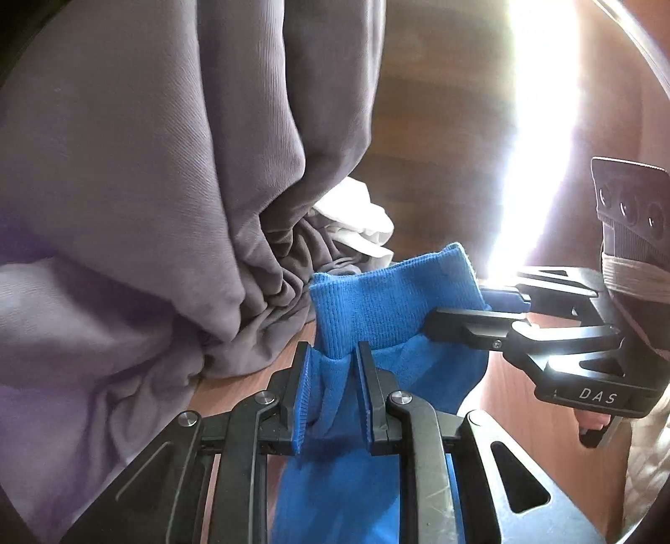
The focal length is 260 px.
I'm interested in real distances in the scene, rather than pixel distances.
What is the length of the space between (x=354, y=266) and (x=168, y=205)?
26.4 cm

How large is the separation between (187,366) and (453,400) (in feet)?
0.702

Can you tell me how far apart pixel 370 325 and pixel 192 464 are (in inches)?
3.98

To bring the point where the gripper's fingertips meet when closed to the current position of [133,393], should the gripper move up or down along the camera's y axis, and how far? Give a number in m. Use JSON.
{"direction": "down", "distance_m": 0.063}

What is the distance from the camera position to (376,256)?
33.8 centimetres

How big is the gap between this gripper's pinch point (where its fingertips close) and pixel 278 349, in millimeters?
151

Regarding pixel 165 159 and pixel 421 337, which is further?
pixel 421 337

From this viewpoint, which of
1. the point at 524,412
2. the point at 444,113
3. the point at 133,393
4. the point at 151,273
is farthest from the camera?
the point at 444,113

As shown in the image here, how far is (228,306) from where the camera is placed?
15.6 centimetres

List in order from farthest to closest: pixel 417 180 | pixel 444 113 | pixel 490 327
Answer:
pixel 417 180 → pixel 444 113 → pixel 490 327

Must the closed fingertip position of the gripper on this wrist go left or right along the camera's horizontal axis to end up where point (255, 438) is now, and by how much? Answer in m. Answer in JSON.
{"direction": "left", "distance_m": 0.020}

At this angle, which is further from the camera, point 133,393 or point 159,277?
point 133,393

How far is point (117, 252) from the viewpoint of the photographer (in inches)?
2.99

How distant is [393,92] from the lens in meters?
0.269

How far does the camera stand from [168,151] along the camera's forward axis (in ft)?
0.210

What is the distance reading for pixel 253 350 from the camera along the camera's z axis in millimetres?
242

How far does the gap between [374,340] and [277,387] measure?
2.37 inches

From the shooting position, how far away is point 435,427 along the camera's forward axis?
2.41 inches

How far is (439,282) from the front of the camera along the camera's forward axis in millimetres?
126

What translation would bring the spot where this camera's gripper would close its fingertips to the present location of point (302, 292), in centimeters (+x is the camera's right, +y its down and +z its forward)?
(-3.3, -2.3, 15.8)

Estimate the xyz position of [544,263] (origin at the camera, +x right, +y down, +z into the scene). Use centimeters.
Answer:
(38.2, -3.4, 34.9)

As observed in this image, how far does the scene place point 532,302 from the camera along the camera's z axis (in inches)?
5.18

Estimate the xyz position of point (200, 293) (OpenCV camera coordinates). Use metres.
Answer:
(-0.068, 0.006, 0.122)

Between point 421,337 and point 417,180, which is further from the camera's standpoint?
point 417,180

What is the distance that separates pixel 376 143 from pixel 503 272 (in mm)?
306

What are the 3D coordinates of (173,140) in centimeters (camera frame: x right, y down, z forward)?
(-5.1, -4.5, 6.3)

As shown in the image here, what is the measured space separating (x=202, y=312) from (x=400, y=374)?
11.7 cm
